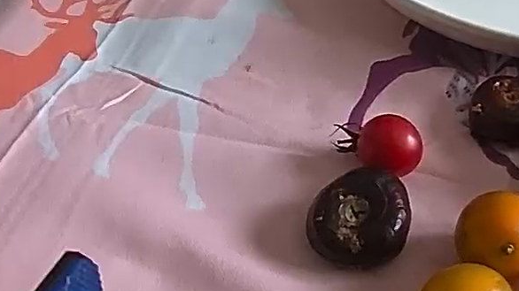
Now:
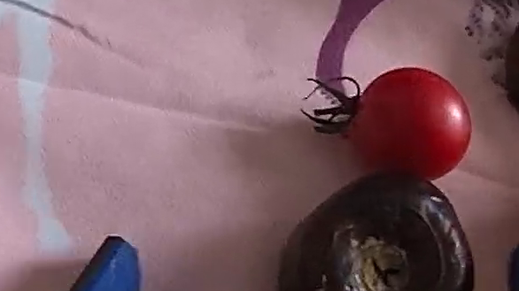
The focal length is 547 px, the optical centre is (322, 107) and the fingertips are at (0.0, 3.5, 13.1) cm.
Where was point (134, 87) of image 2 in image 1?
[244, 134]
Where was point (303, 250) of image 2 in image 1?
[317, 204]
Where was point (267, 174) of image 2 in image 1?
[311, 175]
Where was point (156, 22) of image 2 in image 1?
[257, 101]
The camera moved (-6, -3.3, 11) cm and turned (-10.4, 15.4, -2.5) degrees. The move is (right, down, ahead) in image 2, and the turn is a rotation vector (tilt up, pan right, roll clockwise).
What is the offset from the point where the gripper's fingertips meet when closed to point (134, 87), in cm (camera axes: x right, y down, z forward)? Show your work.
Same point in image 1: (244, 134)
Lens distortion: small
Corrected for the turn = (244, 134) rotated by (10.4, -15.4, 2.5) degrees = (83, 25)
Shift in y = 25 - 87 = -62 px
Pixels from centre = 25 - 107 = -82 px
Depth = (focal length × move down - pixels from centre × move ahead) / shift = (547 × (-3.3) - (-82) × 11) / (-62) = (-1805.1 - (-902)) / (-62) = -903.1 / (-62) = 14.6 cm
Right of the camera ≈ -5.3 cm
Down from the camera ≈ -0.6 cm
Offset = (right, down, depth) - fingertips = (-5.3, -0.6, 14.6) - (0.0, 3.5, 13.1) = (-5.3, -4.1, 1.5) cm
Between the fingers? no
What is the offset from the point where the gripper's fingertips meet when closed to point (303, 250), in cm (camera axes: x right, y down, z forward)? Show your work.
Same point in image 1: (317, 204)
Lens distortion: small
Corrected for the turn = (317, 204) rotated by (10.4, -15.4, 2.5) degrees = (165, 101)
Shift in y = 101 - 250 = -149 px
Pixels from centre = 101 - 107 = -6 px
Depth = (focal length × move down - pixels from centre × move ahead) / shift = (547 × (-3.3) - (-6) × 11) / (-149) = (-1805.1 - (-66)) / (-149) = -1739.1 / (-149) = 11.7 cm
Right of the camera = (x - centre x) × depth / focal length = (303 - 322) × 11.7 / 547 = -0.4 cm
Down from the camera = (y - centre y) × depth / focal length = (250 - 107) × 11.7 / 547 = 3.1 cm
Offset = (right, down, depth) - fingertips = (-0.4, 3.1, 11.7) - (0.0, 3.5, 13.1) = (-0.4, -0.4, -1.4) cm
Between the fingers? yes
